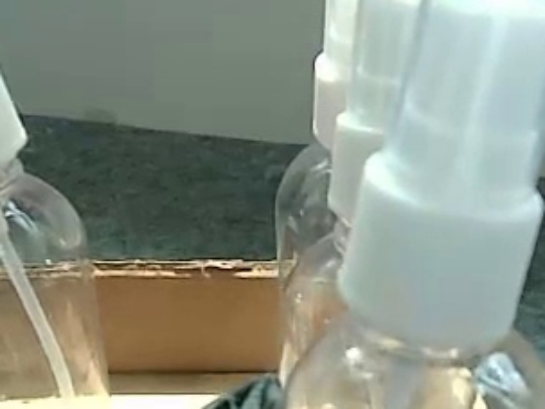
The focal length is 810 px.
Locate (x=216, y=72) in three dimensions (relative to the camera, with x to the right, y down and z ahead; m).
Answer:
(-0.025, -0.060, 0.381)

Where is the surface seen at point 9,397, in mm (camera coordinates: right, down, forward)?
(-59, 44, 191)

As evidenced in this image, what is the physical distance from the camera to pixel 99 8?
14.86 inches

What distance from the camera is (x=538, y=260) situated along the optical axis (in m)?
0.32

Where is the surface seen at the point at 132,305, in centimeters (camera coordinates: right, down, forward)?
(-4.3, 3.1, 25.8)

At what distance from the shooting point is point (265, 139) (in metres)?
0.39

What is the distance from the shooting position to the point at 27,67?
40.2 cm

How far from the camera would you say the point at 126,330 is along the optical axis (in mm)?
262

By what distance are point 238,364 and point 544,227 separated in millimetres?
151

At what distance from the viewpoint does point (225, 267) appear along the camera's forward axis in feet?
0.82

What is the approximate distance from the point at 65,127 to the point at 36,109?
0.02m

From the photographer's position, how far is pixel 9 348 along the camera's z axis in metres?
0.18

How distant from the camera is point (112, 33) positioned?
383 mm

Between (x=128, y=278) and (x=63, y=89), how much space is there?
6.95 inches

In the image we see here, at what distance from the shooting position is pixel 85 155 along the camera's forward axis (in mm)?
387

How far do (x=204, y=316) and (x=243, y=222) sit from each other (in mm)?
90
